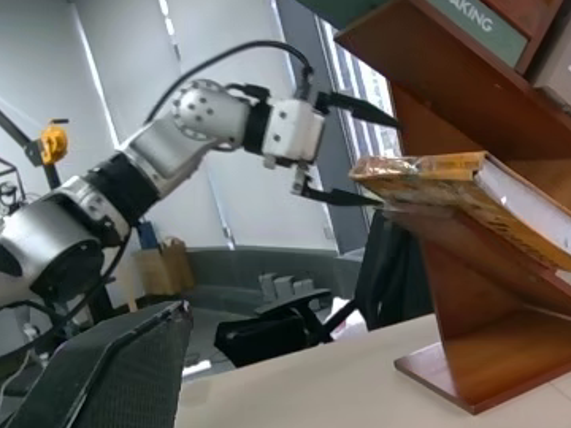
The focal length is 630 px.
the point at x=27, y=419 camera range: 6.7 centimetres
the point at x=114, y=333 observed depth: 8.2 centimetres
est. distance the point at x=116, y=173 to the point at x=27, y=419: 51.5 centimetres
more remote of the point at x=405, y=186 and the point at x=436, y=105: the point at x=436, y=105
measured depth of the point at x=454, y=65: 50.7 centimetres
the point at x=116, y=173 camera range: 56.5 centimetres
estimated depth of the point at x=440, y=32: 47.3 centimetres
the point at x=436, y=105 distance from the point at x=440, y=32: 12.6 centimetres
